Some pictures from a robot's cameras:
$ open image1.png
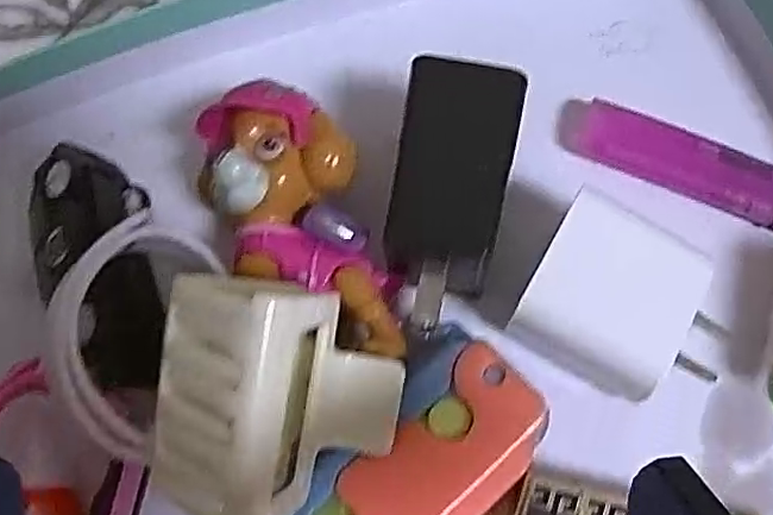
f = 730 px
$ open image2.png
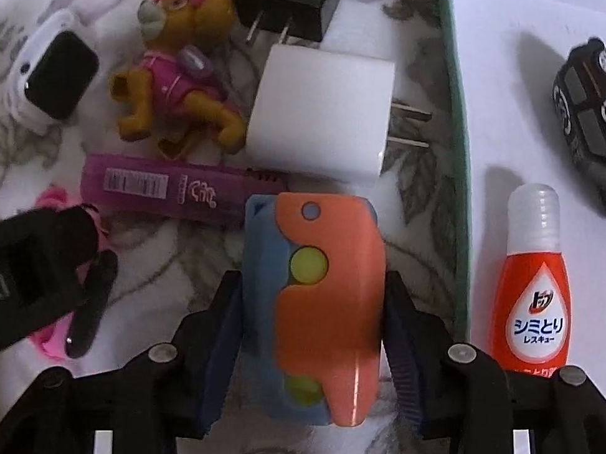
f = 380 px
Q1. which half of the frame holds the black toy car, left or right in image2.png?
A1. Right.

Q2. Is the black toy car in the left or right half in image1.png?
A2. Left.

